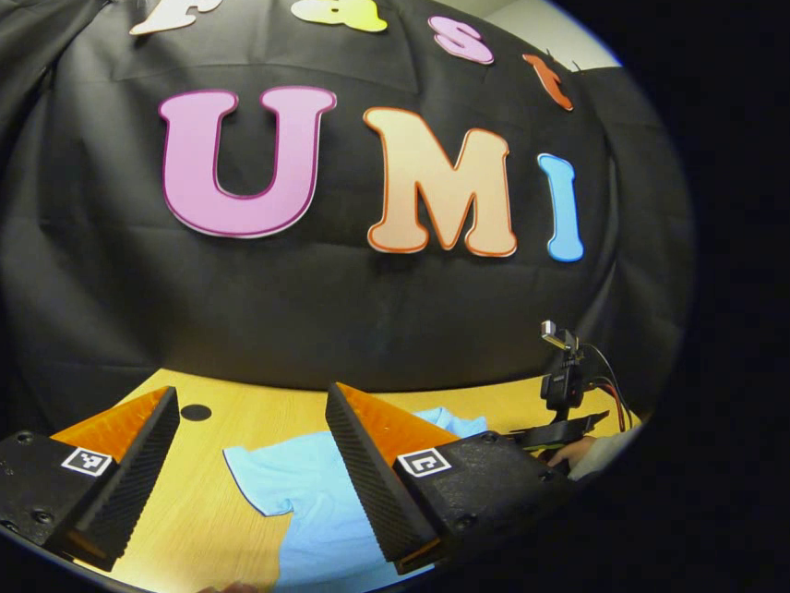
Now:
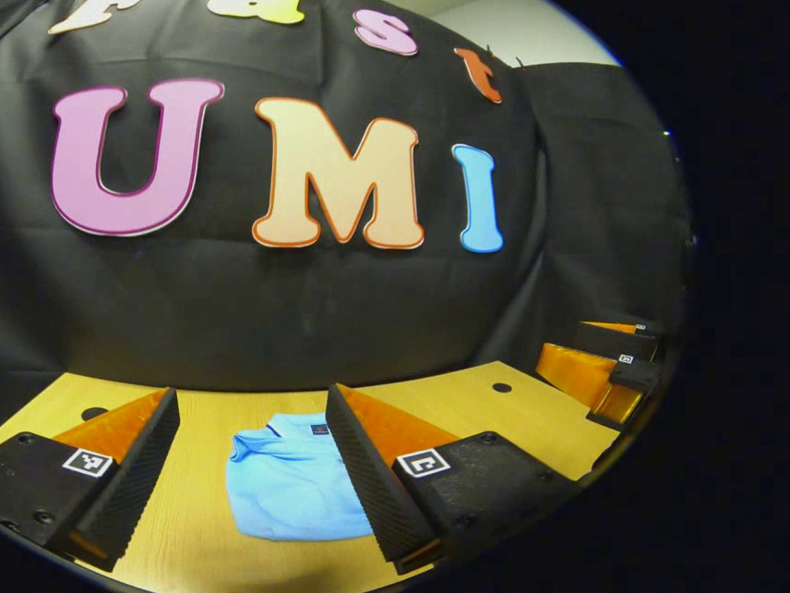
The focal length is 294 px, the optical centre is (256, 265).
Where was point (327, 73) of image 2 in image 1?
[421, 82]
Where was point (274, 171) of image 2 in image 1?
[386, 179]
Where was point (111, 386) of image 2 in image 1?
[208, 383]
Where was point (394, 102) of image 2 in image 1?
[483, 112]
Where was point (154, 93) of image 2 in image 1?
[267, 99]
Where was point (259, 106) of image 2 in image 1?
[367, 115]
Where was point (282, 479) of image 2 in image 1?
hidden
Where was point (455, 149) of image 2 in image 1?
[540, 158]
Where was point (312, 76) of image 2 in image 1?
[408, 85]
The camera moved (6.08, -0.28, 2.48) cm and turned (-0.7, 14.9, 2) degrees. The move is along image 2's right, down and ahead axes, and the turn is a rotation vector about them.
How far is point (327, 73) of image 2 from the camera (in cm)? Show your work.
Same point in image 1: (421, 82)
Lens distortion: too large to triangulate
Depth by eye ≈ 45.4 cm
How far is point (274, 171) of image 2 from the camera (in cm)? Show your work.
Same point in image 1: (386, 179)
Lens distortion: too large to triangulate
Depth by eye ≈ 44.4 cm
